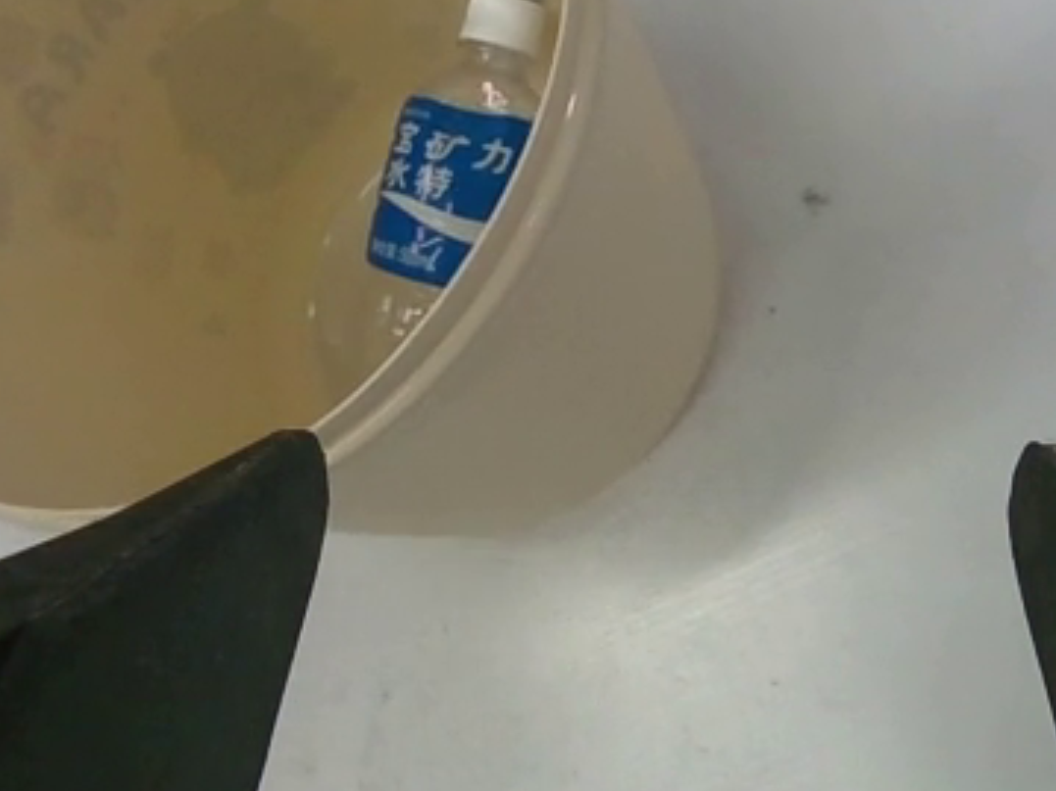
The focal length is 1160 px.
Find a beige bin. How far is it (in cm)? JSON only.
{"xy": [116, 22], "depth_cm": 39.9}
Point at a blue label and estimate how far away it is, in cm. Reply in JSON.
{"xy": [454, 154], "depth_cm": 42.4}
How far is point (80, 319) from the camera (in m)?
0.395
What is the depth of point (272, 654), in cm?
13.1
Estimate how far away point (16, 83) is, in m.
0.375
